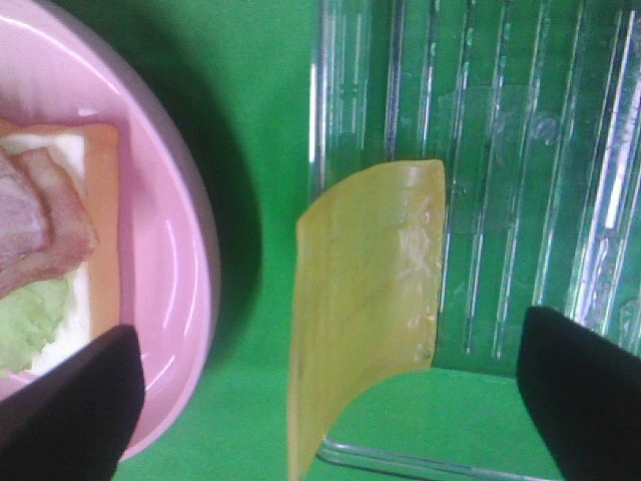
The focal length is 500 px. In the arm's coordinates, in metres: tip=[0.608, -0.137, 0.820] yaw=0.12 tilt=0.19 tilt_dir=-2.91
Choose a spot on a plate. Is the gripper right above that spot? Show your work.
Plate: pixel (63, 75)
Spot straight below the gripper: (332, 310)
Offset right in the image ≈ -0.109 m
Offset up in the image ≈ 0.053 m
Image right, in the arm's axes = (cos(yaw), sin(yaw)) = (cos(0.12), sin(0.12)) = (0.993, 0.120)
Image up, in the arm's axes = (-sin(yaw), cos(yaw)) = (-0.120, 0.993)
Move = offset right × image right + offset up × image up = -0.109 × (0.993, 0.120) + 0.053 × (-0.120, 0.993) = (-0.115, 0.040) m
Goal = tip + move = (0.608, -0.137) + (-0.115, 0.040) = (0.493, -0.097) m
Length of the move = √((-0.115)² + 0.040²) = 0.122 m
Lined up (within 0.02 m)? 0.122 ≥ 0.02, so no
